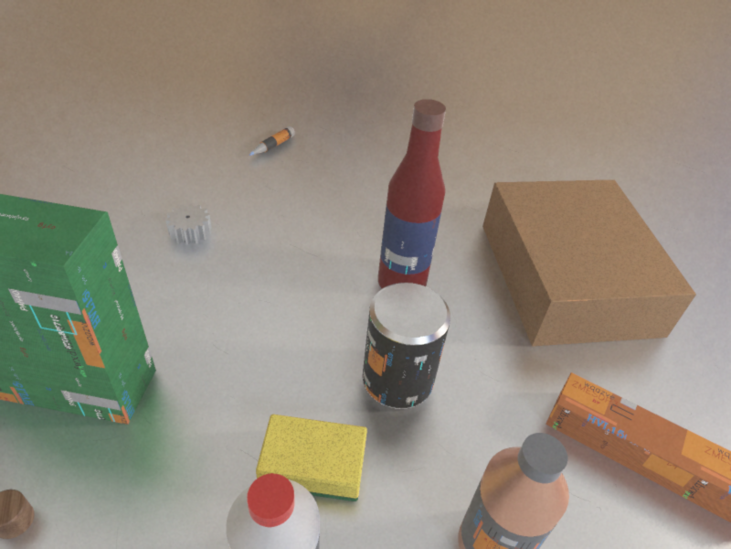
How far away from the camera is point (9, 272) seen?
423 mm

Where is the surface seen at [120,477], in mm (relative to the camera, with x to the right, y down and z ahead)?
(-215, 178, 518)

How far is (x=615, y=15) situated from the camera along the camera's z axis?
4.540 feet

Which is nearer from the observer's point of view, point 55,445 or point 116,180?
point 55,445

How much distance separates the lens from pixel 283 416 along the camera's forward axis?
537mm

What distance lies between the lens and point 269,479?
384 mm

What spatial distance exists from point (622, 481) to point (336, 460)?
268 mm

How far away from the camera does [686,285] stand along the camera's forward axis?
0.63m

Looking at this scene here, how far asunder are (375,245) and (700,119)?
2.292ft

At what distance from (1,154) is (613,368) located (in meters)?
0.86

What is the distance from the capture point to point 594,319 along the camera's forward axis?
0.63 m

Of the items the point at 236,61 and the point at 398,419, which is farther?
the point at 236,61

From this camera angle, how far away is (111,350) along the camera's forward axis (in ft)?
1.63

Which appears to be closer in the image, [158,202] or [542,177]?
[158,202]

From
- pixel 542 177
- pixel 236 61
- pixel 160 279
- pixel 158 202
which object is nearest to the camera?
pixel 160 279

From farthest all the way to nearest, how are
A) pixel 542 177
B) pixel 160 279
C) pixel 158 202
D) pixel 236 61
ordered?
pixel 236 61
pixel 542 177
pixel 158 202
pixel 160 279

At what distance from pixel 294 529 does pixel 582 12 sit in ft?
4.53

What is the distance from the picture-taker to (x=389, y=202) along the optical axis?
617 millimetres

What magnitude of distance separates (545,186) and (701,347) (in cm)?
26.0

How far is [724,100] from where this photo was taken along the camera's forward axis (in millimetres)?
1112

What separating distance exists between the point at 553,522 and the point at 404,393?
0.19m

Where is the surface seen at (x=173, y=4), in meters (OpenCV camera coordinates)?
(-0.409, -0.574, 1.253)

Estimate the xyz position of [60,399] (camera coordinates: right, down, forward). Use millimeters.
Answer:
(-280, 115, 542)
